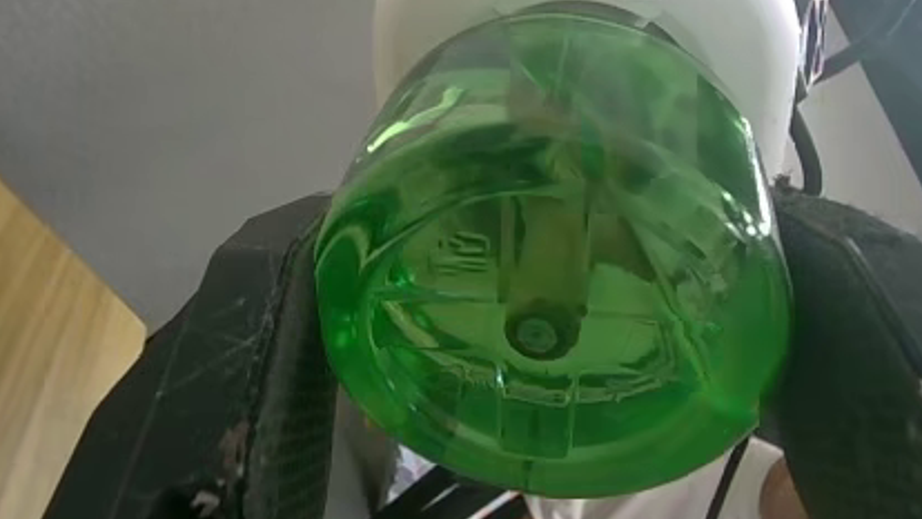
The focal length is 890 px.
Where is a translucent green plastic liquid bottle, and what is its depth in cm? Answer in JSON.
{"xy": [555, 297], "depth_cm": 7.9}
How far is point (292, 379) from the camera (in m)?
0.073
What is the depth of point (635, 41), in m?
0.091
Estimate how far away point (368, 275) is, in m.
0.079
